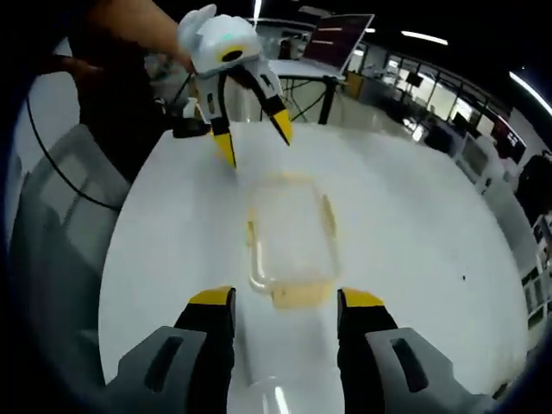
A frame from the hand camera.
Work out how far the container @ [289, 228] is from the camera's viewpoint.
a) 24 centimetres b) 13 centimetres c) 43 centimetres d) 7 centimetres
a

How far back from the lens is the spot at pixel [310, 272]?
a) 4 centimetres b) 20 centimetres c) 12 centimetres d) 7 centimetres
b

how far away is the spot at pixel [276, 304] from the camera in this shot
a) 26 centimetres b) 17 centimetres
b

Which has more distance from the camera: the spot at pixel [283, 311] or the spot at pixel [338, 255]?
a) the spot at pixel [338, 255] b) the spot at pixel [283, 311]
a

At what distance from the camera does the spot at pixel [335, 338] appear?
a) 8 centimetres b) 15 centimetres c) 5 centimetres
b

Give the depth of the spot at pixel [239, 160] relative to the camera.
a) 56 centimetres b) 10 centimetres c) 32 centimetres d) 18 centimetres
c

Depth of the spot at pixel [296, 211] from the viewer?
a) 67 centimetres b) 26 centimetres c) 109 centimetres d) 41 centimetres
b

